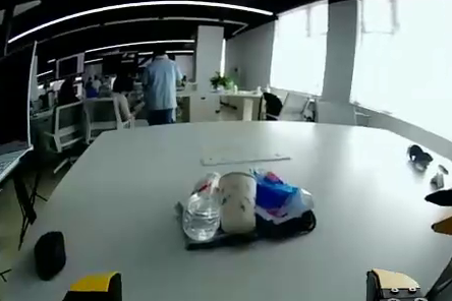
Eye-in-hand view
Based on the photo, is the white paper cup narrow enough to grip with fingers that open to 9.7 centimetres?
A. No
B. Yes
B. Yes
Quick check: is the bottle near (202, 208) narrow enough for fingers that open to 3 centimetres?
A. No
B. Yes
A. No
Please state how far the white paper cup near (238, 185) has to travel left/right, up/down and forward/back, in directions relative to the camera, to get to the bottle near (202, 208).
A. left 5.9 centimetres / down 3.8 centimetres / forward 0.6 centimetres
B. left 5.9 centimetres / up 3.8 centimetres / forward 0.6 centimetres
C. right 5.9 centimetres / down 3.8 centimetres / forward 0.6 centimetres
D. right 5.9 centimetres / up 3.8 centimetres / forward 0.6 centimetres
A. left 5.9 centimetres / down 3.8 centimetres / forward 0.6 centimetres
